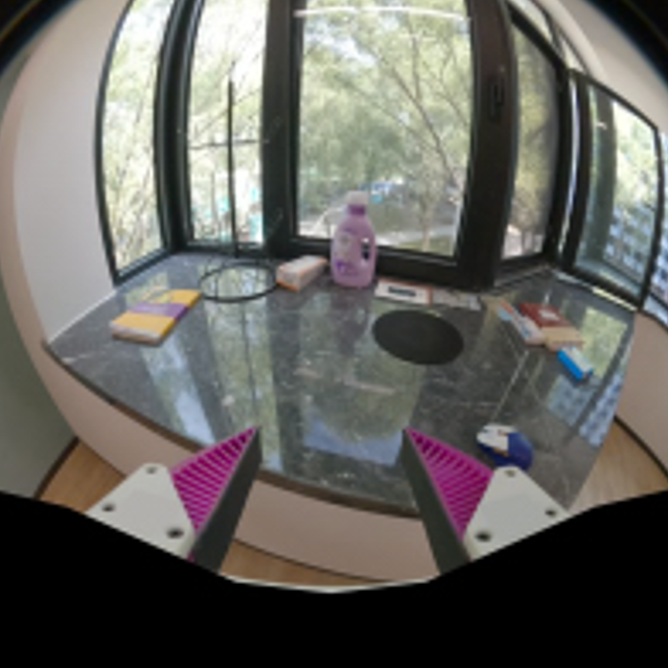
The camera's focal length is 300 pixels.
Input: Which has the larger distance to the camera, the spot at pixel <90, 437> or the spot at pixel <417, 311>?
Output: The spot at pixel <90, 437> is more distant.
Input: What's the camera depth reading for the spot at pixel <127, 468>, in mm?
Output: Roughly 937mm.
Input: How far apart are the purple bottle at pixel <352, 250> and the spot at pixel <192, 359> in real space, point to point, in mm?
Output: About 506mm.
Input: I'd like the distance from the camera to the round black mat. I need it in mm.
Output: Its depth is about 671mm.
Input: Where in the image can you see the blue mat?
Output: I don't see any blue mat in this image.
